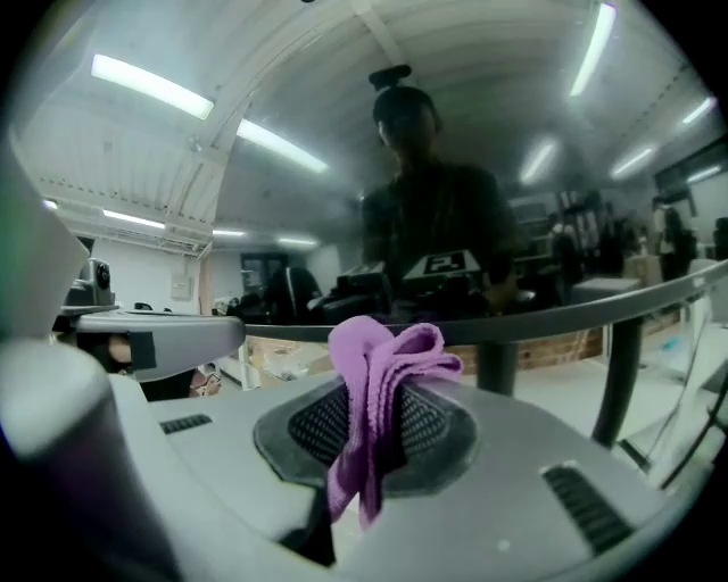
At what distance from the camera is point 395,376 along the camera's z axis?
88 mm

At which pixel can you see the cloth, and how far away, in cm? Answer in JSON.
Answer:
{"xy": [379, 376], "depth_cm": 8.7}

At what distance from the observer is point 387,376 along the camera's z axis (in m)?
0.087

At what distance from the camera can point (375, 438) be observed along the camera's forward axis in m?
0.080

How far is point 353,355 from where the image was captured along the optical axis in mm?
95

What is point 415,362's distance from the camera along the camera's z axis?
91 mm

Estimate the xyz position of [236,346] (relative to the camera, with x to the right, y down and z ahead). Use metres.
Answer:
(-0.101, 0.044, 0.109)

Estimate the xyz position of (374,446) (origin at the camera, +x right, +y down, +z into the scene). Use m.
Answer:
(0.004, 0.093, 0.080)

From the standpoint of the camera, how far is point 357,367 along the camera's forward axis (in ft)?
0.304

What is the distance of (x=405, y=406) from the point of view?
3.24 inches

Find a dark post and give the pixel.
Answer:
(620, 365)

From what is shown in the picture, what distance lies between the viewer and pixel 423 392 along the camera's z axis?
7.6cm
